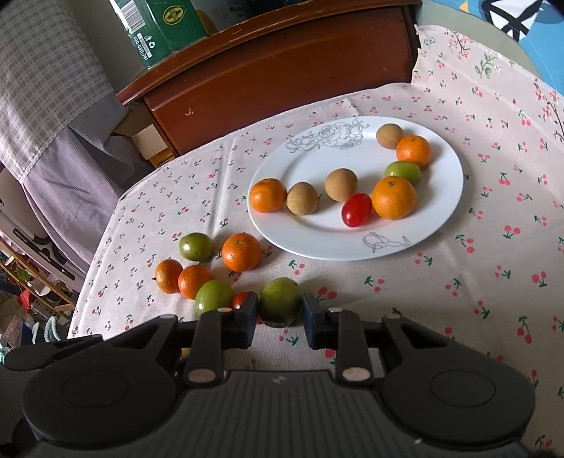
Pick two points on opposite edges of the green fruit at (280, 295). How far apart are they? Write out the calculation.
Physical size ≈ 2.8 cm
Edges: (276, 327), (283, 277)
Apparent size = √((283 - 276)² + (327 - 277)²) = 50 px
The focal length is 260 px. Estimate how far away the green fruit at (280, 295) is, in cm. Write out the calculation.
Depth = focal length × physical size / apparent size = 260 × 2.8 / 50 = 14.6 cm
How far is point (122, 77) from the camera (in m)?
0.62
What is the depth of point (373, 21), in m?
0.26
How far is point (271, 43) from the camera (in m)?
0.29
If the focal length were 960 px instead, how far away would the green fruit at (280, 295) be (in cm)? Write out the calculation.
Depth = focal length × physical size / apparent size = 960 × 2.8 / 50 = 53.8 cm
